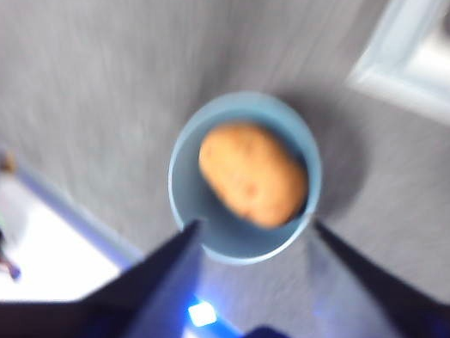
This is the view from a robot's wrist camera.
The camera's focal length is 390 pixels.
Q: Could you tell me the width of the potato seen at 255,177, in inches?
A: 2.4 inches
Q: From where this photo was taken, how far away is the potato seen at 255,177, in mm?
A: 270 millimetres
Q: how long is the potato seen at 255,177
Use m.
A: 0.091 metres
